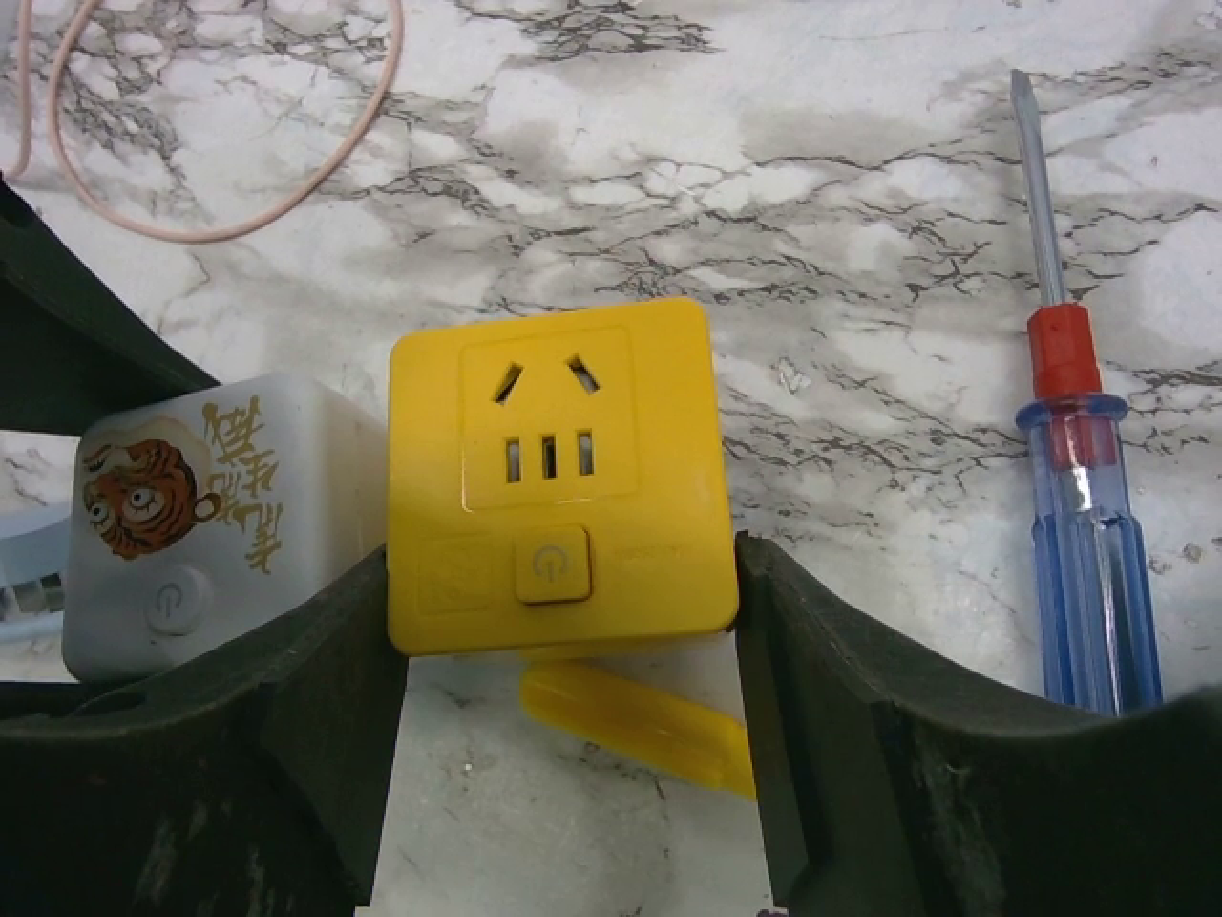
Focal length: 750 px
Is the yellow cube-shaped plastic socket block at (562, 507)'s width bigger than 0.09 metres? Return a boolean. false
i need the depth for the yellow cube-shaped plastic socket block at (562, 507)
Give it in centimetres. Roughly 12.5 centimetres.
